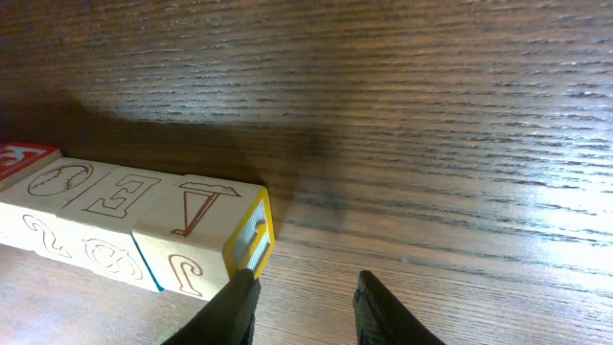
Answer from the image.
- If a pointer landed on the pale wooden block seen at x=203, y=233 when it was meant for the red-printed end block seen at x=24, y=157, which direction would correct it, left or right? Format: JSON
- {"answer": "left"}
- If the photo is revealed on screen with a downward wipe, which of the pale wooden block seen at x=203, y=233 or the red-printed end block seen at x=24, y=157 shows up first? Format: JSON
- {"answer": "the red-printed end block"}
- Suppose a light puff of air blows the red-printed end block seen at x=24, y=157 slightly toward the camera's right. Do the red-printed end block seen at x=24, y=157 and the pale wooden block seen at x=203, y=233 end up further apart or closer together? Format: JSON
- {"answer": "closer together"}
